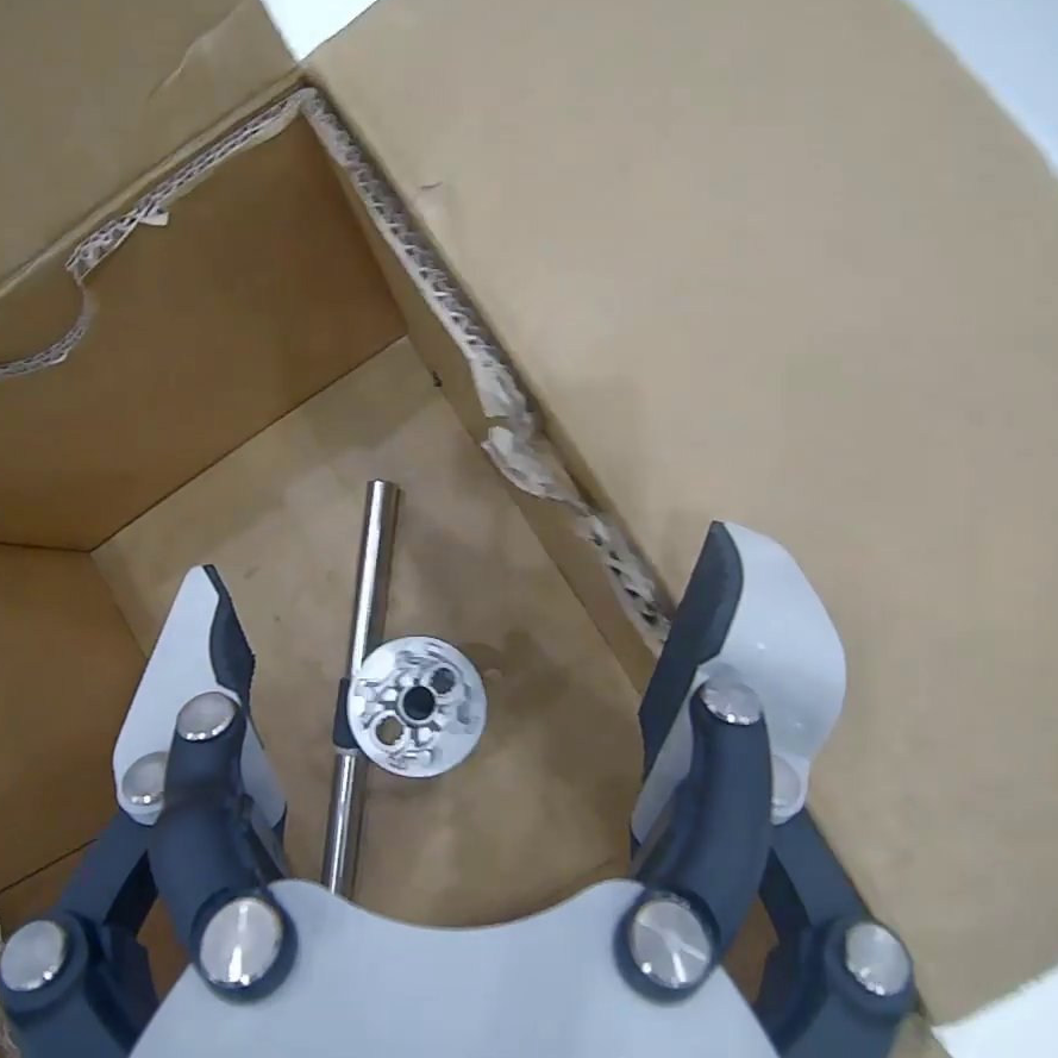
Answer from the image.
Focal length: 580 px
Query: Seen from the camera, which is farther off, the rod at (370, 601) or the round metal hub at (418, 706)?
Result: rod
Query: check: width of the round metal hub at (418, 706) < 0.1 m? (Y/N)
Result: Y
